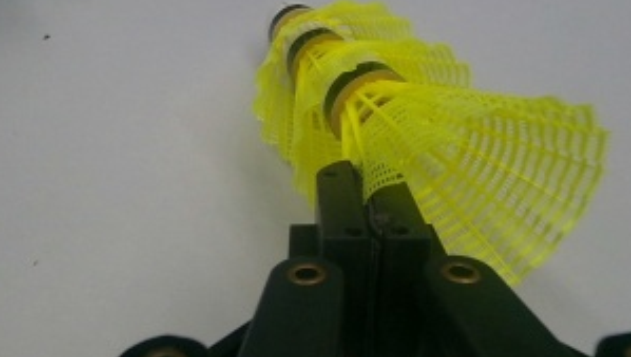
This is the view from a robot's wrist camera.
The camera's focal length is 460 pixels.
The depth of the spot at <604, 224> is 17.5 cm.
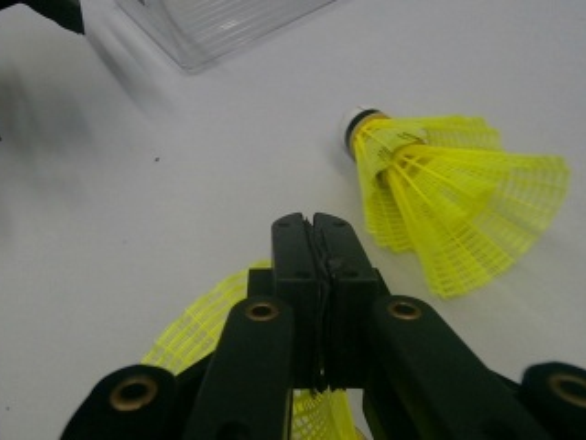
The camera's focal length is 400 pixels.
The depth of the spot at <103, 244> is 20.3 cm.
